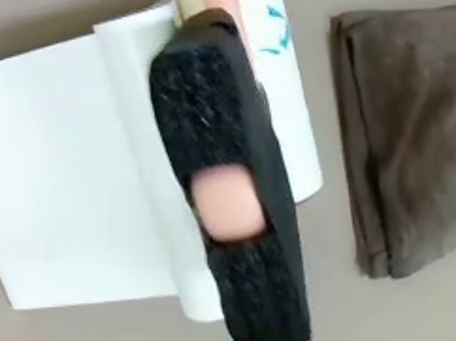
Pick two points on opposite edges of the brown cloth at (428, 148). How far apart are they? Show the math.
True size ~ 16.0 cm
Endpoints: (417, 10), (438, 256)
Apparent size = sqrt((438 - 417)**2 + (256 - 10)**2) = 247 px
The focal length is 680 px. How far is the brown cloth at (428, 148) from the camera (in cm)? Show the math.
Depth = focal length * true size / apparent size = 680 * 16.0 / 247 = 44.0 cm
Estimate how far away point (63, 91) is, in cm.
22.7
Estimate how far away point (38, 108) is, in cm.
23.2
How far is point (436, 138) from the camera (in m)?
0.427
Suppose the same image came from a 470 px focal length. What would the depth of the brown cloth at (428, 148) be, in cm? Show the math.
Depth = focal length * true size / apparent size = 470 * 16.0 / 247 = 30.4 cm
